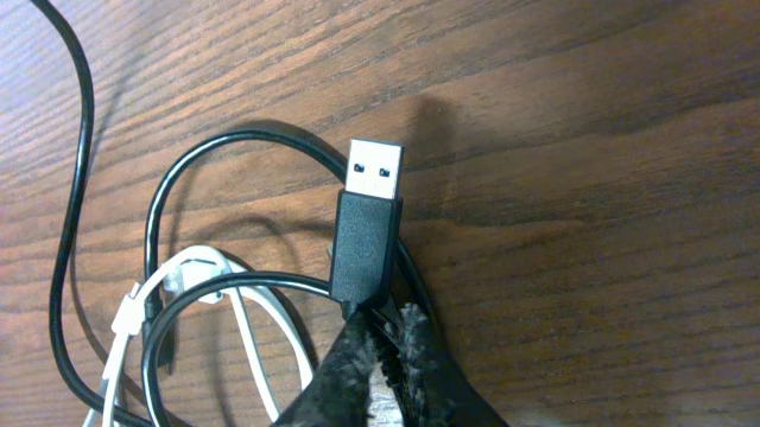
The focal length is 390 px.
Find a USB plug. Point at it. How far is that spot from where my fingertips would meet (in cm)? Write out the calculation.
Where the fingertips would meet: at (375, 353), depth ≈ 9.5 cm
USB plug: at (368, 218), depth ≈ 9.0 cm
Ahead = object depth − fingertip depth = 9.0 − 9.5 = -0.5 cm
Right of the fingertips ≈ -0.2 cm
Down from the fingertips ≈ -3.3 cm
Straight-line distance = √(ahead² + right² + down²) = √((-0.5)² + (-0.2)² + (-3.3)²) = 3.3 cm
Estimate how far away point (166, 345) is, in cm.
15.3
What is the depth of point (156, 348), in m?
0.132
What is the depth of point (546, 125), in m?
0.104
